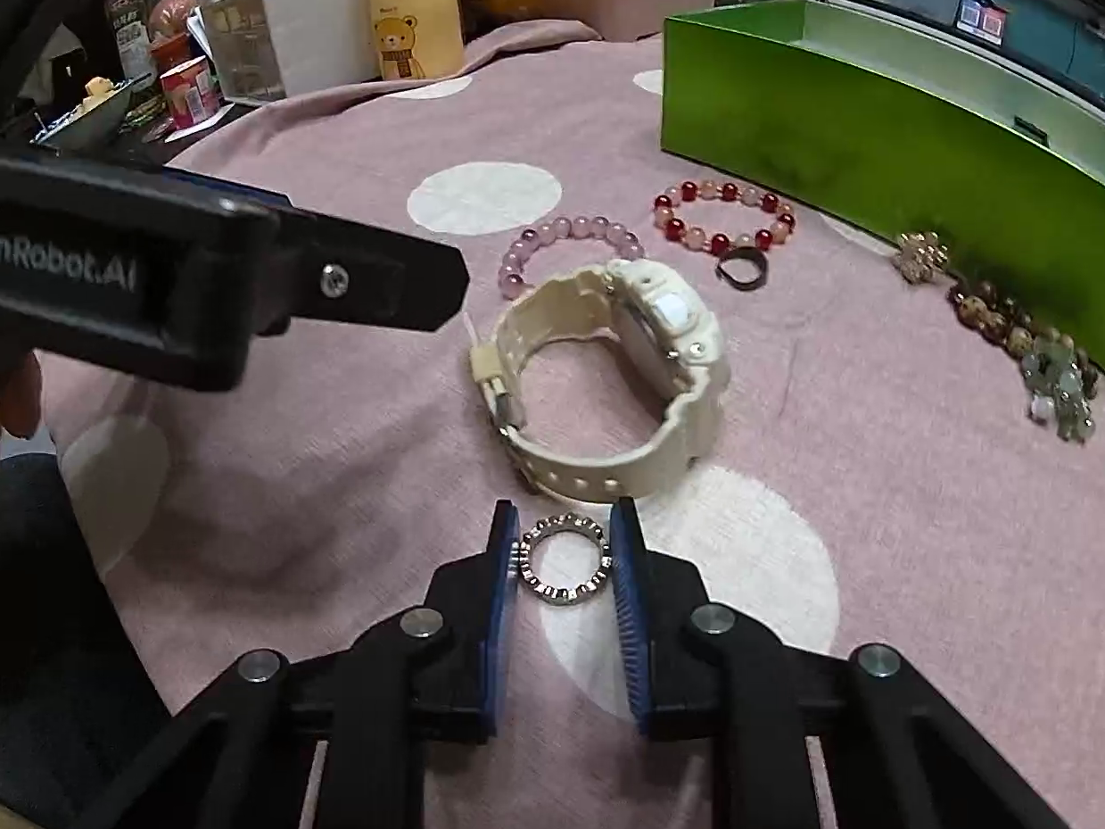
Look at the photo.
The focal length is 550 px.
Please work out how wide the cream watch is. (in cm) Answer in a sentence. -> From the image, the width of the cream watch is estimated at 5.8 cm.
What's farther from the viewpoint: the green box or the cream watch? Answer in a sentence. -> In this photo, of the green box and the cream watch, the more distant one is the green box.
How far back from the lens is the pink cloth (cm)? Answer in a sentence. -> The image puts the pink cloth at a depth of 13.4 cm.
